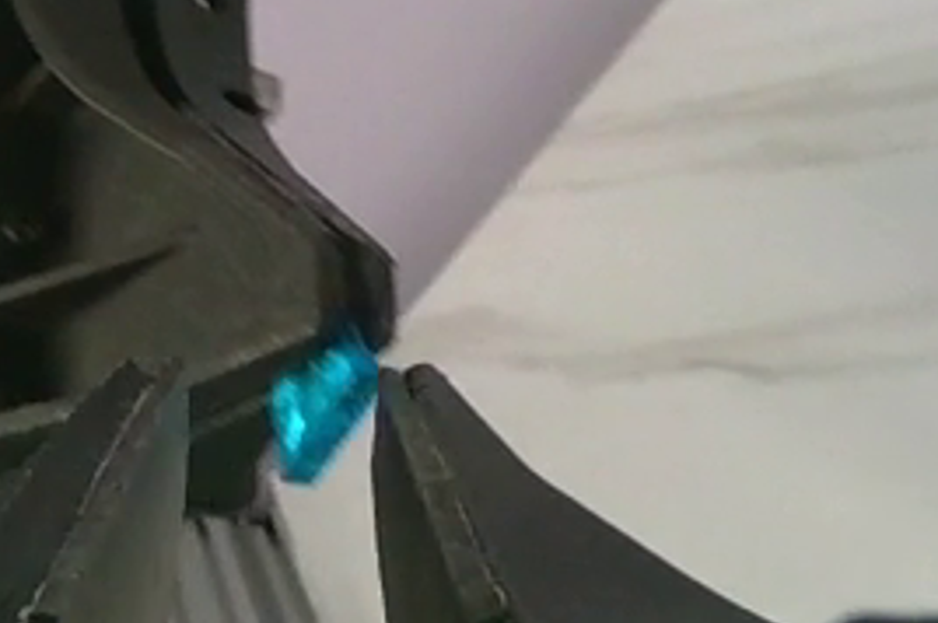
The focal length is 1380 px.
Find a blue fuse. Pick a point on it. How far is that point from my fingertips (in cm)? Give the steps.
Where the fingertips would meet: at (251, 393), depth ≈ 14.9 cm
Blue fuse: at (327, 414), depth ≈ 15.8 cm
Forward = object depth - fingertip depth = 15.8 - 14.9 = 0.9 cm
Right of the fingertips ≈ 0.8 cm
Down from the fingertips ≈ 0.4 cm
Distance = √(forward² + right² + down²) = √(0.9² + 0.8² + 0.4²) = 1.3 cm
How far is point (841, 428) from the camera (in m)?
0.446
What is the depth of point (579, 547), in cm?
9.3
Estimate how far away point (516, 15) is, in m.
0.746
